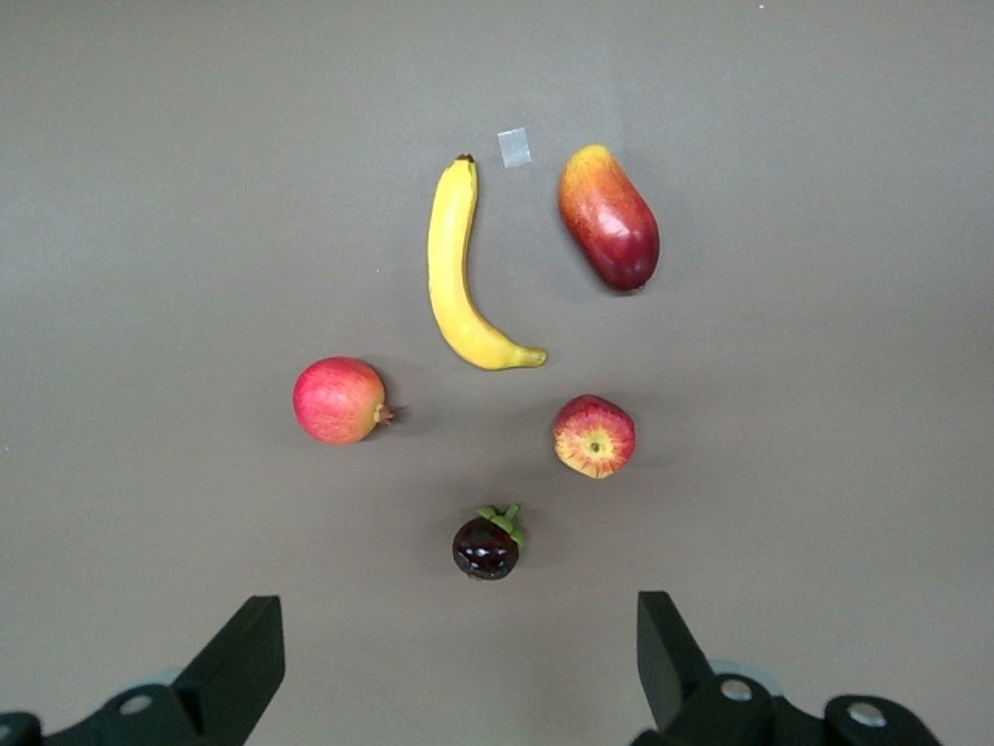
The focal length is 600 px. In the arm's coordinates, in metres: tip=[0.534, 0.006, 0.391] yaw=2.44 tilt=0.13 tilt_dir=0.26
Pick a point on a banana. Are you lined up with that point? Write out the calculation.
Banana: pixel (471, 334)
Going straight down, the gripper lands at: (522, 364)
Error right in the picture ≈ -0.044 m
Error up in the picture ≈ 0.030 m
Picture right, in the arm's axes = (cos(yaw), sin(yaw)) = (cos(2.44), sin(2.44)) = (-0.764, 0.645)
Picture up, in the arm's axes = (-sin(yaw), cos(yaw)) = (-0.645, -0.764)
Move = error right × picture right + error up × picture up = -0.044 × (-0.764, 0.645) + 0.030 × (-0.645, -0.764) = (0.014, -0.051) m
Target = tip + move = (0.534, 0.006) + (0.014, -0.051) = (0.548, -0.045) m
Length of the move = √(0.014² + (-0.051)²) = 0.053 m
Lined up (within 0.02 m)? 0.053 ≥ 0.02, so no
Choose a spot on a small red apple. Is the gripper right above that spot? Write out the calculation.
Small red apple: pixel (595, 431)
Going straight down, the gripper lands at: (522, 364)
Error right in the picture ≈ 0.063 m
Error up in the picture ≈ -0.049 m
Picture right, in the arm's axes = (cos(yaw), sin(yaw)) = (cos(2.44), sin(2.44)) = (-0.764, 0.645)
Picture up, in the arm's axes = (-sin(yaw), cos(yaw)) = (-0.645, -0.764)
Move = error right × picture right + error up × picture up = 0.063 × (-0.764, 0.645) + (-0.049) × (-0.645, -0.764) = (-0.017, 0.078) m
Target = tip + move = (0.534, 0.006) + (-0.017, 0.078) = (0.517, 0.084) m
Length of the move = √((-0.017)² + 0.078²) = 0.080 m
Lined up (within 0.02 m)? 0.080 ≥ 0.02, so no
